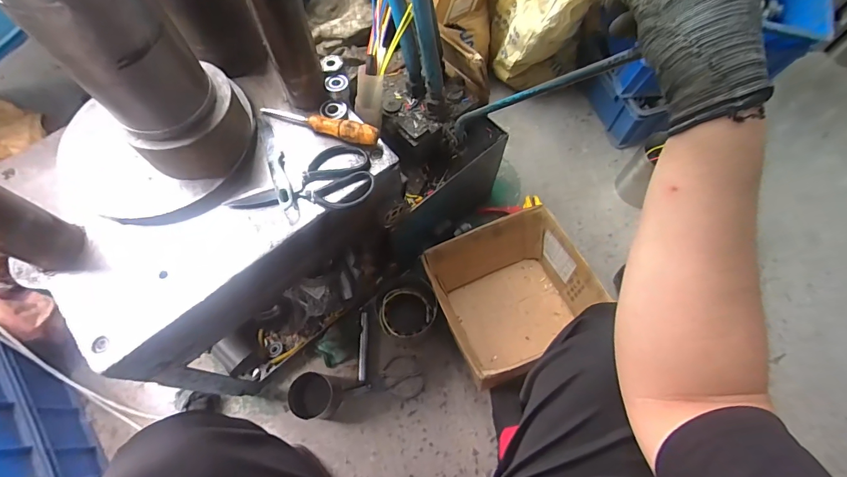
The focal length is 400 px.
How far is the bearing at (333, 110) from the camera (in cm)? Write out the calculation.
Edge pixels: (319, 108), (348, 115)
Physical size across the view ≈ 4.4 cm
Apparent size = √((348 - 319)² + (115 - 108)²) = 30 px
Distance = focal length · physical size / apparent size = 400 · 4.4 / 30 = 58.7 cm
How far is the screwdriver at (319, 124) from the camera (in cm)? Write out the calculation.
Edge pixels: (260, 109), (379, 139)
Physical size across the view ≈ 18.2 cm
Apparent size = √((379 - 260)² + (139 - 109)²) = 123 px
Distance = focal length · physical size / apparent size = 400 · 18.2 / 123 = 59.2 cm
